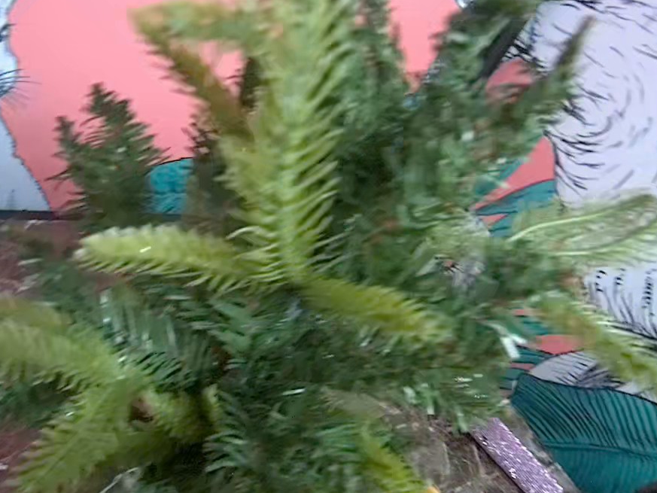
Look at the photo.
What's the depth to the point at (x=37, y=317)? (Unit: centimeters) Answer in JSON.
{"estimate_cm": 18.8}
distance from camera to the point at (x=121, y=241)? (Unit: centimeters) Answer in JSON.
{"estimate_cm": 13.0}
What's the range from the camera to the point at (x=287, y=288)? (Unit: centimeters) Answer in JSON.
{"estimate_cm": 16.7}
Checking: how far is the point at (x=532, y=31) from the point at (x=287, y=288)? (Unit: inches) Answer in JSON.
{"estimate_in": 30.6}
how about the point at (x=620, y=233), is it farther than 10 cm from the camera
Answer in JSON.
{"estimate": true}
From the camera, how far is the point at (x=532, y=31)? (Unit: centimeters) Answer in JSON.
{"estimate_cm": 80.1}
